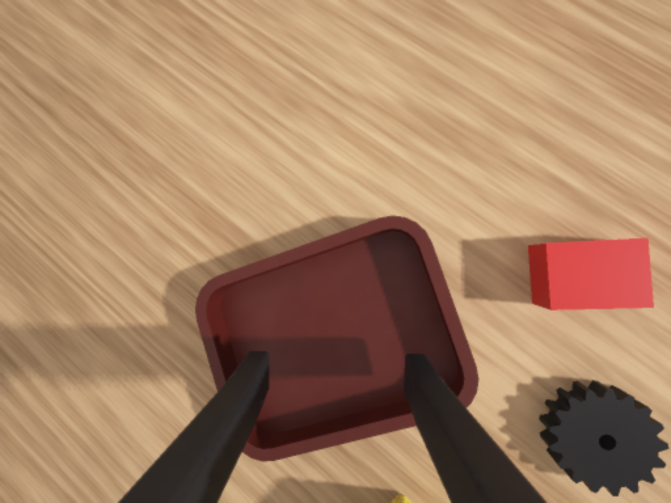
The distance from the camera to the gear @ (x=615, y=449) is 5.6 inches.
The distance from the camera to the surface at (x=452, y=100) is 6.7 inches.
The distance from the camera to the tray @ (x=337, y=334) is 6.9 inches.
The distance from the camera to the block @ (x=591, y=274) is 5.5 inches.
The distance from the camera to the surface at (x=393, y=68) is 6.9 inches.
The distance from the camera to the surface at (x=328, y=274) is 6.9 inches.
